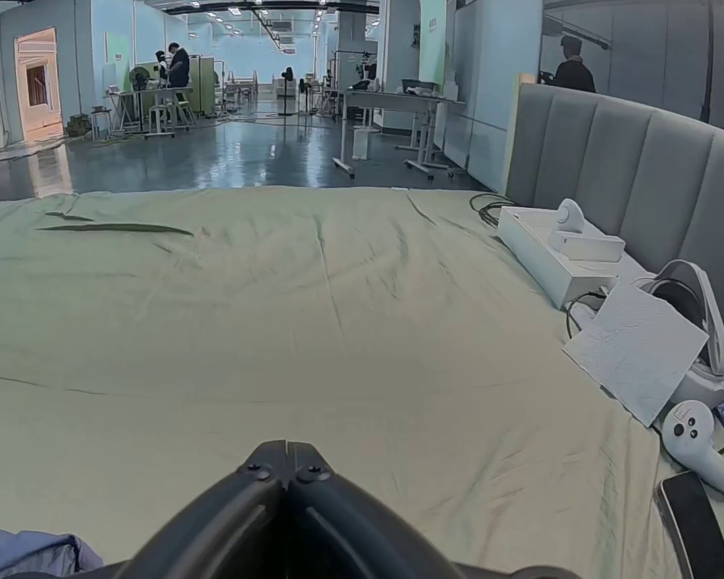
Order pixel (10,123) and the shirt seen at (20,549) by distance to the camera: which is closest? shirt seen at (20,549)
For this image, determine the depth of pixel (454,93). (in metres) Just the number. 3.368
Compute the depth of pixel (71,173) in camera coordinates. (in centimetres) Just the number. 311.7
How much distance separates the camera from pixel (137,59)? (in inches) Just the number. 203.2
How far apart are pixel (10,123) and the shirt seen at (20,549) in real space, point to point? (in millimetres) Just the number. 8290
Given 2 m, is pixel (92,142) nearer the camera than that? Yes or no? No.
